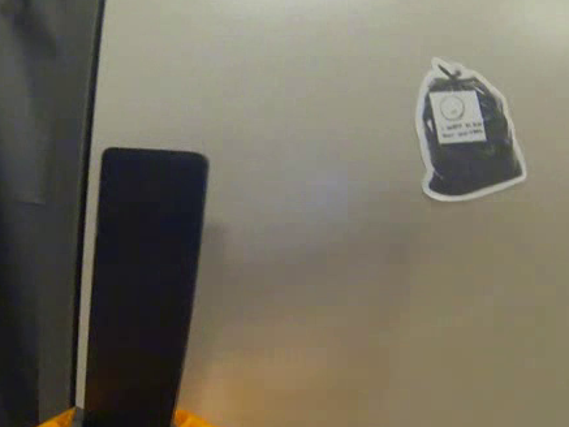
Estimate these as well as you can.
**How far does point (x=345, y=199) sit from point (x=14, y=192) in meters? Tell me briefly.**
Point (x=14, y=192) and point (x=345, y=199) are 0.745 m apart.

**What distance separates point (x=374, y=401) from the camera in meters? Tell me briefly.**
Judging by eye, point (x=374, y=401) is 0.166 m from the camera.

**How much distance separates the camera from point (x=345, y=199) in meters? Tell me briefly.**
Along the camera's viewing axis, point (x=345, y=199) is 0.164 m out.

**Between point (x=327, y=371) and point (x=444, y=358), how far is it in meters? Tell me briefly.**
The distance separating point (x=444, y=358) and point (x=327, y=371) is roughly 0.054 m.

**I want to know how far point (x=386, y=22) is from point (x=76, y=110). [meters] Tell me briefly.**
The estimated distance from point (x=76, y=110) to point (x=386, y=22) is 0.144 m.

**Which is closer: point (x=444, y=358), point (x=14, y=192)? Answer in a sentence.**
Comparing point (x=444, y=358) with point (x=14, y=192), the nearer to the camera is point (x=444, y=358).

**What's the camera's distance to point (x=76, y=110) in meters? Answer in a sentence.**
Seen from the camera, point (x=76, y=110) lies at a depth of 0.160 m.

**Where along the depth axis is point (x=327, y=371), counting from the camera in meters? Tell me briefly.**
Point (x=327, y=371) has a depth from the camera of 0.166 m.

